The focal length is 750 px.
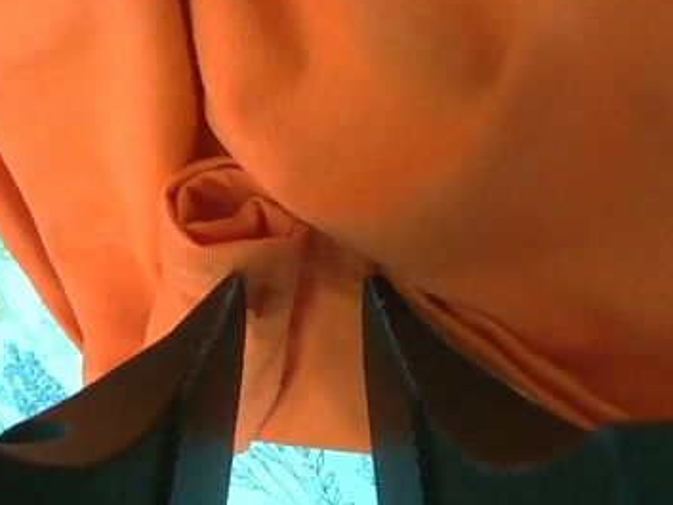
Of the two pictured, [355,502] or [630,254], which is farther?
[355,502]

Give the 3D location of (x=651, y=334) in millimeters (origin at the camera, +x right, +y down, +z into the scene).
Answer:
(47, 12, 116)

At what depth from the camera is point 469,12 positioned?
0.106 metres

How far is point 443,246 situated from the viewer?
12.3 centimetres

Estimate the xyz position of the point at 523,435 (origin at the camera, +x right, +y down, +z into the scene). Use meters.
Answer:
(0.018, 0.018, 0.075)

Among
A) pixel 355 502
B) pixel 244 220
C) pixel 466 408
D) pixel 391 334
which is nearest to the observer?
pixel 466 408

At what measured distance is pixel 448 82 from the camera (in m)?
0.112

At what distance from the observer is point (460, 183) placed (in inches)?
4.49

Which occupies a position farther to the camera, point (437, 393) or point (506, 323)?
point (506, 323)

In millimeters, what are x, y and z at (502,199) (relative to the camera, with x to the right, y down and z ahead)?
(25, -8, 113)

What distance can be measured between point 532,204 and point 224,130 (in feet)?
0.179

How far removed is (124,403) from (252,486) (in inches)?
5.93

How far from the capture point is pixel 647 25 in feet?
0.303

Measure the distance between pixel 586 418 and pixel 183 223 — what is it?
0.077 metres

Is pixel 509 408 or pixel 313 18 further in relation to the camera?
pixel 313 18

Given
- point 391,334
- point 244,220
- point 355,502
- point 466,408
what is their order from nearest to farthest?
point 466,408, point 391,334, point 244,220, point 355,502

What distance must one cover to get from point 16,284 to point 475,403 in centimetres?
22.2

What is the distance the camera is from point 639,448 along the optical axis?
3.5 cm

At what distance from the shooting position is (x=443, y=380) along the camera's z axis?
3.70 inches

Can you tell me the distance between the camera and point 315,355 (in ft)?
0.524

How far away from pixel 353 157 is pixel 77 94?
62mm

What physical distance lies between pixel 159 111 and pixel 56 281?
3.42 inches

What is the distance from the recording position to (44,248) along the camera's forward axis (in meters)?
0.199
